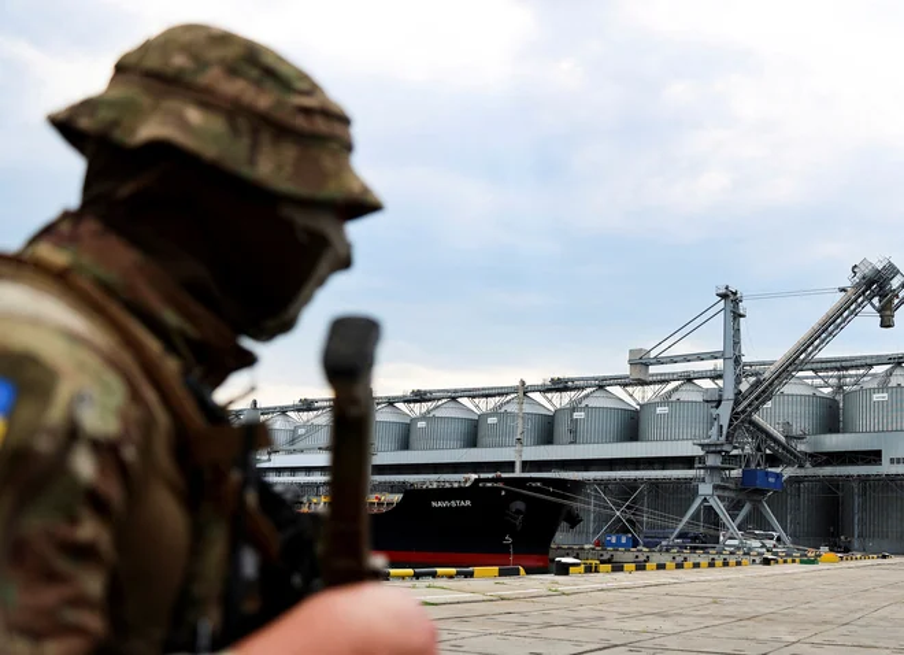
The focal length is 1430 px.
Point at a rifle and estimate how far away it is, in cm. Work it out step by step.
Location: (314, 533)
Opposite edges: (229, 643), (377, 325)
Size in pixels = sqrt((377 - 229)**2 + (643 - 325)**2) = 351 px
True size ~ 35.2 cm
Distance = focal length * true size / size in pixels = 1430 * 35.2 / 351 = 143.4 cm
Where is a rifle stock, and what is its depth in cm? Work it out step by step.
Location: (351, 448)
Opposite edges: (345, 583), (354, 317)
Size in pixels = sqrt((354 - 345)**2 + (583 - 317)**2) = 266 px
True size ~ 26.7 cm
Distance = focal length * true size / size in pixels = 1430 * 26.7 / 266 = 143.5 cm
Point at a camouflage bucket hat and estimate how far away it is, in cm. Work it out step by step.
Location: (228, 115)
Opposite edges: (113, 80), (381, 203)
Size in pixels = sqrt((381 - 113)**2 + (203 - 80)**2) = 295 px
True size ~ 30.0 cm
Distance = focal length * true size / size in pixels = 1430 * 30.0 / 295 = 145.4 cm
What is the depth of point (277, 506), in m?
1.47
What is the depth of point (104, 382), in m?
1.41
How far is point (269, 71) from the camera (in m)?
1.45
